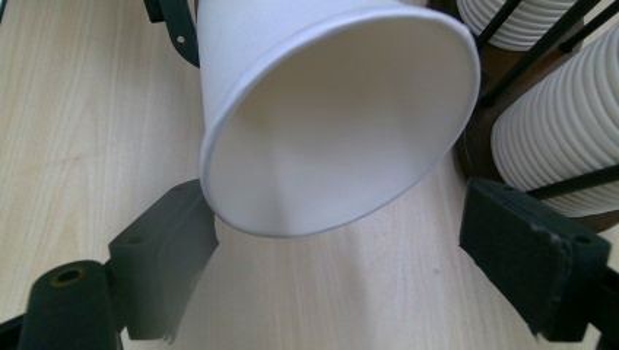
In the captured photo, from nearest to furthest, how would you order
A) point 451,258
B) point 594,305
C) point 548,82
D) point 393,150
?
point 594,305
point 393,150
point 548,82
point 451,258

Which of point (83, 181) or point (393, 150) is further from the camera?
point (83, 181)

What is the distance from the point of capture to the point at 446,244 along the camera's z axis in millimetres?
184

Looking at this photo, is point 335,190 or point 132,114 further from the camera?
point 132,114

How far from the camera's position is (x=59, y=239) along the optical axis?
0.179m

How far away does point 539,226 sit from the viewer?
0.223ft

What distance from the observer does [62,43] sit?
22.0cm

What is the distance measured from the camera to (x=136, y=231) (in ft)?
0.220

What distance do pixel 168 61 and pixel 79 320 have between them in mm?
203

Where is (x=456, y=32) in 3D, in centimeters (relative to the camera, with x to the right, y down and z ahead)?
(3.3, -3.2, 7.2)

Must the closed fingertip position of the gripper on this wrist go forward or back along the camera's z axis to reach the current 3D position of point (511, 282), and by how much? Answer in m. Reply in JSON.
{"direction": "back", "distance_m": 0.036}

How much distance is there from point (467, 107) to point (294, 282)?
128 millimetres

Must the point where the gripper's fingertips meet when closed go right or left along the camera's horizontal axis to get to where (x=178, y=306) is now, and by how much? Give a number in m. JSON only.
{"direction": "left", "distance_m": 0.039}

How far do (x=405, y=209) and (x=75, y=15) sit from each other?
267 millimetres

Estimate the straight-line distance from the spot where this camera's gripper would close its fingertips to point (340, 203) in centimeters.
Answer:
0.5

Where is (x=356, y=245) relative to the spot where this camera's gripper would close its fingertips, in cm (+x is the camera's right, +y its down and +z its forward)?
(1.9, 3.4, 7.0)

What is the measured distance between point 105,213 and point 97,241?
0.016 meters

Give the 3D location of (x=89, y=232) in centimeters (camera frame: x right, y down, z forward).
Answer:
(-12.6, 3.3, 18.0)

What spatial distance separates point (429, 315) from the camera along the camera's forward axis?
17.2 cm

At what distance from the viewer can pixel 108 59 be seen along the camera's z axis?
0.712 ft

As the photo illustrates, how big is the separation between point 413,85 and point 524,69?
0.111 m

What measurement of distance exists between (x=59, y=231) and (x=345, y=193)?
0.562ft

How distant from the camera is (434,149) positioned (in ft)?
0.347

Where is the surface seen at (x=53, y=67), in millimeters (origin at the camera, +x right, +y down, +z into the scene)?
(-174, -73, 214)

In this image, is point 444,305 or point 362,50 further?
point 444,305

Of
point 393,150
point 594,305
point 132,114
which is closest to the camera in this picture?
point 594,305

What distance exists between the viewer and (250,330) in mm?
168
